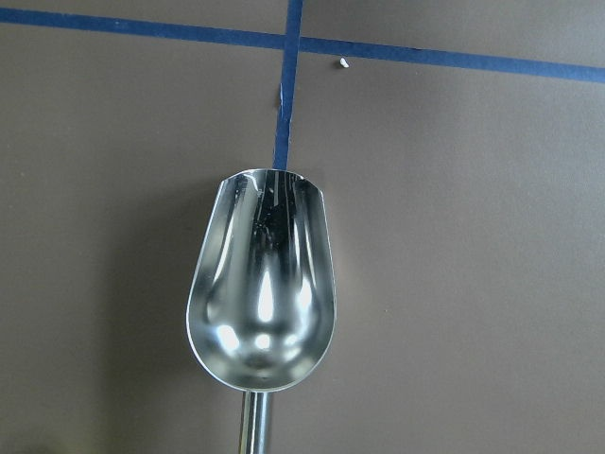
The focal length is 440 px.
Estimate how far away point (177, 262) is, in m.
0.32
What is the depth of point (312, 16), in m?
0.31
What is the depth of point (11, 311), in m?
0.33
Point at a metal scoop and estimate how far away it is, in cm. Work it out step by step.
Pixel: (261, 311)
Endpoints: (189, 297), (332, 326)
Size in the image = sqrt((332 - 189)**2 + (326 - 297)**2) = 146 px
Physical size ~ 9.8 cm
Distance = focal length * physical size / size in the image = 440 * 9.8 / 146 = 29.5 cm
